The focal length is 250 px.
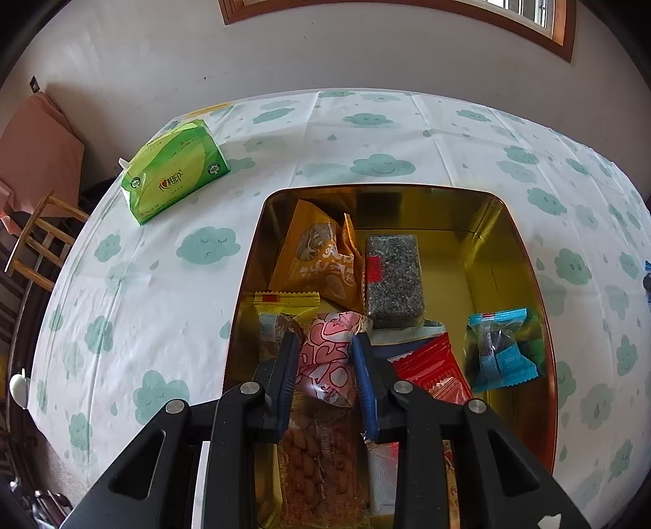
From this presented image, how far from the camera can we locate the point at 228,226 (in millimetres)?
225

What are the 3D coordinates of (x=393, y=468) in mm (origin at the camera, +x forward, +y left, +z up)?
(103, -38, -104)

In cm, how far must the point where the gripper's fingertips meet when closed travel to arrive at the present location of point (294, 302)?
2.9

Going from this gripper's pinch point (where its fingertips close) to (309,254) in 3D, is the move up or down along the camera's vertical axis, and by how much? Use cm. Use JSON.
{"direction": "up", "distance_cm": 4.9}

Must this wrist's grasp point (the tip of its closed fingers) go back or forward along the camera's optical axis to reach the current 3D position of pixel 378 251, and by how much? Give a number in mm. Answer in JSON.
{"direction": "forward", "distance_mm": 29}

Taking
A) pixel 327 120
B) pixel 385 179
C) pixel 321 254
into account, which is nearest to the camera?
pixel 321 254

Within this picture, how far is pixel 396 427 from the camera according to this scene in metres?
0.061

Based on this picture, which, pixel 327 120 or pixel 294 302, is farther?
pixel 327 120

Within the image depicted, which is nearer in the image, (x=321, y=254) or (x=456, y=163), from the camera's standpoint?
(x=321, y=254)

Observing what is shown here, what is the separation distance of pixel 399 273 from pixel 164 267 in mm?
214

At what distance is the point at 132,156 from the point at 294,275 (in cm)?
191.1

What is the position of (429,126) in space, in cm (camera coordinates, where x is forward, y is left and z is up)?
(28.7, -14.9, 21.2)

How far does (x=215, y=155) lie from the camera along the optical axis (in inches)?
9.52

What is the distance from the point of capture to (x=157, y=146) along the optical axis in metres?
0.219

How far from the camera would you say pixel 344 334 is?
12.4 centimetres

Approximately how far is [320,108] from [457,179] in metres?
0.244

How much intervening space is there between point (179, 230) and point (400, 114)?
34.1 centimetres

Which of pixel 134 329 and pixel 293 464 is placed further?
pixel 134 329

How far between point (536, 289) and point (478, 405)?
98 millimetres

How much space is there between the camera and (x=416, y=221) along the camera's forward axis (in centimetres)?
18.6

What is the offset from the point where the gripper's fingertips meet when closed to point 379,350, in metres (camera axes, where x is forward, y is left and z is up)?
(0.009, -0.032, -0.008)

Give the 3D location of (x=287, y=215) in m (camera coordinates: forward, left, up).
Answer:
(0.179, 0.026, 0.044)

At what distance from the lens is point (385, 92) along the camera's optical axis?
0.363 metres

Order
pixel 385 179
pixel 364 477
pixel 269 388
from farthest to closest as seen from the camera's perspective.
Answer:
pixel 385 179 > pixel 364 477 > pixel 269 388

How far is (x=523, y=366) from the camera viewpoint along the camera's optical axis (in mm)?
108

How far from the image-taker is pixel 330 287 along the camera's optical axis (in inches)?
6.34

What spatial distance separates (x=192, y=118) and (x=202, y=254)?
42.8cm
